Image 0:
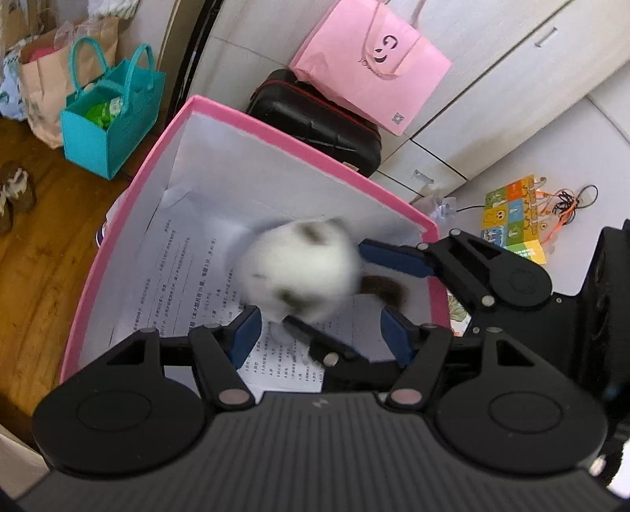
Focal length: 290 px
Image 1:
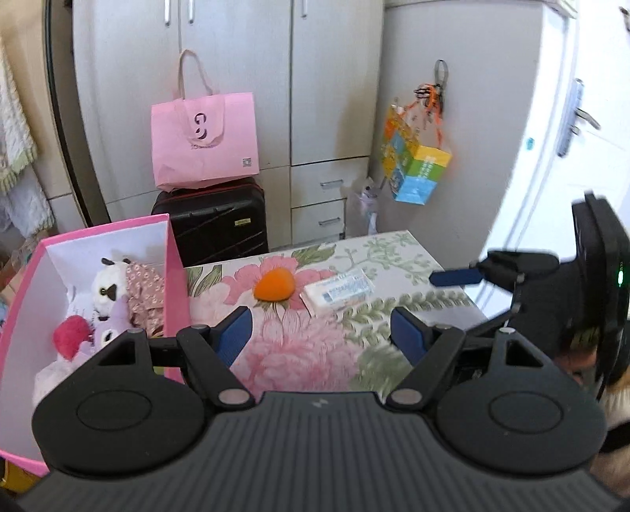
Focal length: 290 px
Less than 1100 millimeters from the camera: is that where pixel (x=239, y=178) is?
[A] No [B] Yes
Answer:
B
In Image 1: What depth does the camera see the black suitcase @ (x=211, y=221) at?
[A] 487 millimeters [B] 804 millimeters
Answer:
B
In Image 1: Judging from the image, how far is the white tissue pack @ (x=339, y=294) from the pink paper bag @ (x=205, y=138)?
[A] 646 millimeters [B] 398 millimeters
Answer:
A
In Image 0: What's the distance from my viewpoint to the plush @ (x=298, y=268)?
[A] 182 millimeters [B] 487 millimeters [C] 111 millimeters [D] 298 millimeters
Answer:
A
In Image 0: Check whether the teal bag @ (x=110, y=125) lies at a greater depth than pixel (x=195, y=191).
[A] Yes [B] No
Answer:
A
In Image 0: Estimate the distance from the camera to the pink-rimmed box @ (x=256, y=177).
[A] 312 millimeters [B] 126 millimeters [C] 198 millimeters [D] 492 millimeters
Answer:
C
